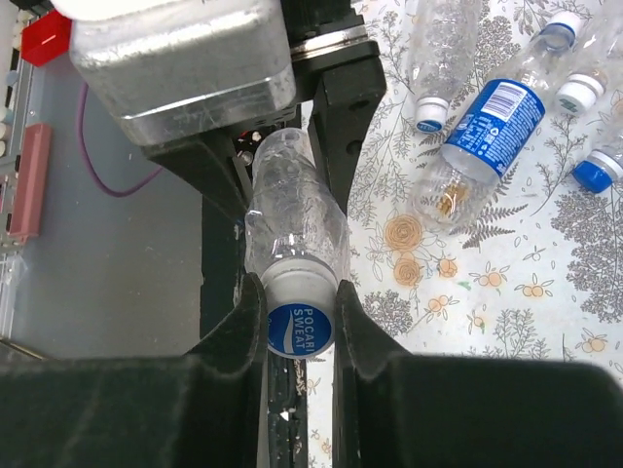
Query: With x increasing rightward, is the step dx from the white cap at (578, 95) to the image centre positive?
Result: No.
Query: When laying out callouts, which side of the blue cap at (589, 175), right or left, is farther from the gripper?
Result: Right.
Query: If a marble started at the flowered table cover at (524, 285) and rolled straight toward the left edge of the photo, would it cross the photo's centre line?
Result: Yes.
